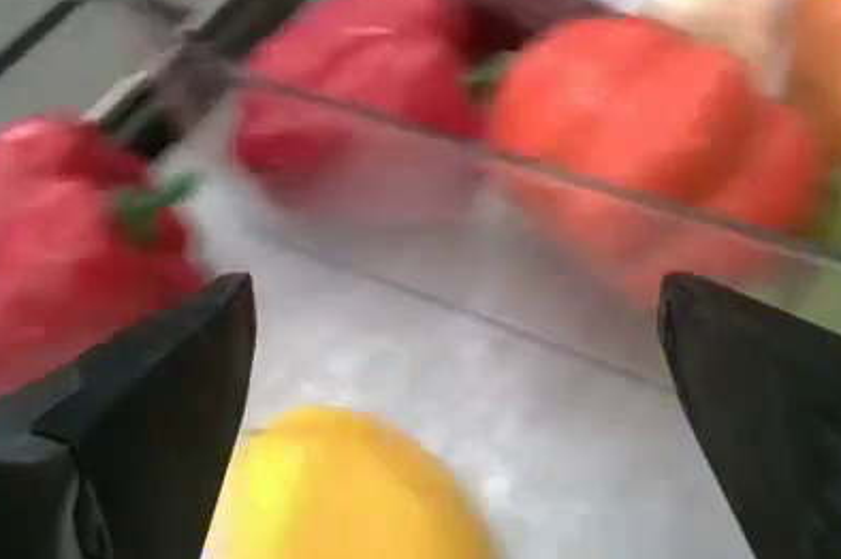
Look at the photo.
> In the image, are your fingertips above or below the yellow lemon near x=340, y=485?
The fingertips appear above the yellow lemon near x=340, y=485 in the image.
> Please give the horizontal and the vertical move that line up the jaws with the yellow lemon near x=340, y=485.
The move is 2.1 centimetres left and 5.0 centimetres down.
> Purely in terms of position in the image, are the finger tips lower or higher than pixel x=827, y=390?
In the image, the finger tips appear higher than pixel x=827, y=390.
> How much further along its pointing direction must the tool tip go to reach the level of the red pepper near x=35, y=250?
That'd be 5.0 centimetres.
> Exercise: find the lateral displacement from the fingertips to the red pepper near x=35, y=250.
Should be 9.4 centimetres left.
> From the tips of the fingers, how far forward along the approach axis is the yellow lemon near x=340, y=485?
It's 1.6 centimetres.
